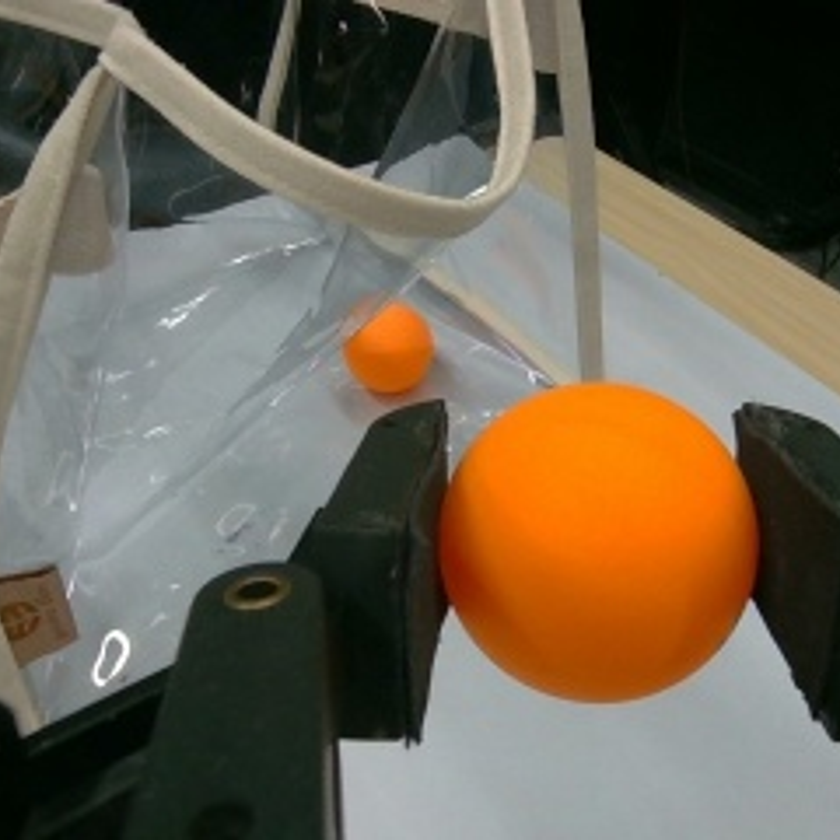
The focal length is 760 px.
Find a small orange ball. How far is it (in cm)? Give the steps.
Location: (390, 348)
Endpoints: (362, 383), (426, 318)
Size in pixels = √((426 - 362)² + (383 - 318)²) = 91 px
Real size ≈ 4.0 cm
Distance = focal length × real size / size in pixels = 760 × 4.0 / 91 = 33.4 cm
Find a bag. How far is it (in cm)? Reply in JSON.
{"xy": [103, 253], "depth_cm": 18.7}
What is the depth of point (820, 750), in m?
0.242
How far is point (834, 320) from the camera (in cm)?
43.6
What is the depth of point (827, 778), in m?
0.236
